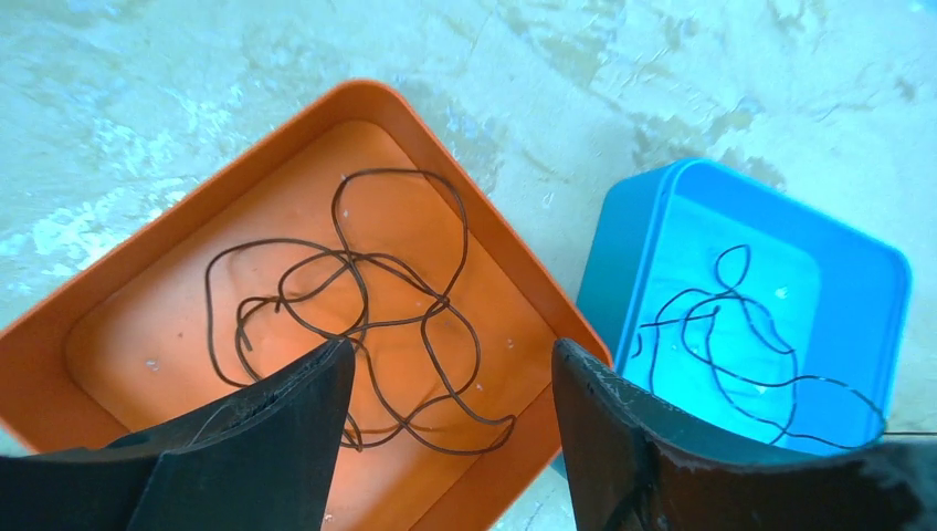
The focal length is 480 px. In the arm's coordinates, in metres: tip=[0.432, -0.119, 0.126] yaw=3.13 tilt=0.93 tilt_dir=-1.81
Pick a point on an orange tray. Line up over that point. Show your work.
Orange tray: at (133, 299)
Where the gripper would land: (398, 330)
Gap right in the picture: about -0.122 m
Gap up in the picture: about 0.015 m
Picture right, in the arm's axes = (cos(yaw), sin(yaw)) = (cos(3.13), sin(3.13)) = (-1.000, 0.012)
Picture up, in the arm's axes = (-sin(yaw), cos(yaw)) = (-0.012, -1.000)
Move = gap right * picture right + gap up * picture up = -0.122 * (-1.000, 0.012) + 0.015 * (-0.012, -1.000) = (0.122, -0.016) m
New position = tip + move = (0.432, -0.119) + (0.122, -0.016) = (0.554, -0.135) m
Length of the move = sqrt(0.122^2 + (-0.016)^2) = 0.123 m
Lined up before moving (within 0.02 m)? 0.123 >= 0.02, so no
